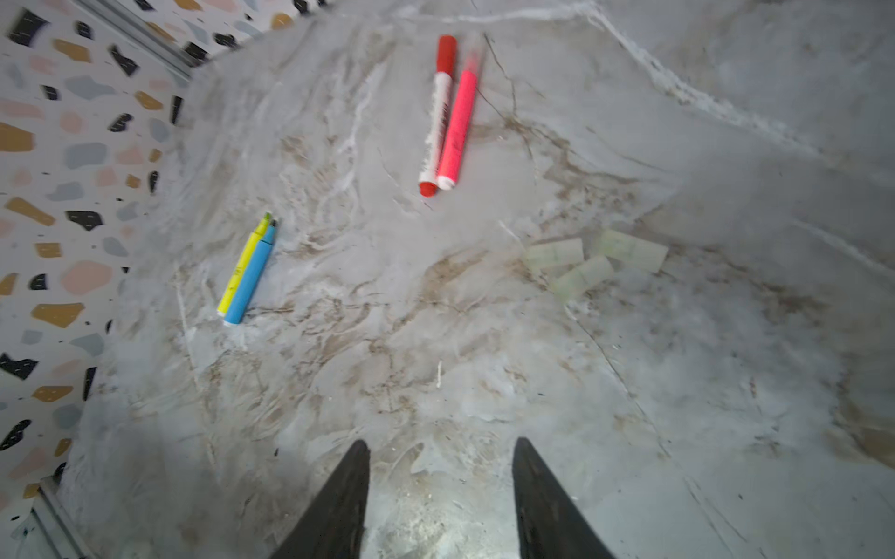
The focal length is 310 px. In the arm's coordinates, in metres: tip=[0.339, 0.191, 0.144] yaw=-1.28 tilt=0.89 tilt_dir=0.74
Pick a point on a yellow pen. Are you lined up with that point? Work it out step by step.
Yellow pen: at (243, 263)
Spot straight below the gripper: (531, 416)
Error right in the picture ≈ -0.308 m
Error up in the picture ≈ 0.143 m
Picture right, in the arm's axes = (cos(yaw), sin(yaw)) = (cos(-1.28), sin(-1.28)) = (0.287, -0.958)
Picture up, in the arm's axes = (-sin(yaw), cos(yaw)) = (0.958, 0.287)
Move = error right × picture right + error up × picture up = -0.308 × (0.287, -0.958) + 0.143 × (0.958, 0.287) = (0.049, 0.336) m
New position = tip + move = (0.339, 0.191) + (0.049, 0.336) = (0.388, 0.527) m
Length of the move = √(0.049² + 0.336²) = 0.340 m
Lined up (within 0.02 m)? 0.340 ≥ 0.02, so no
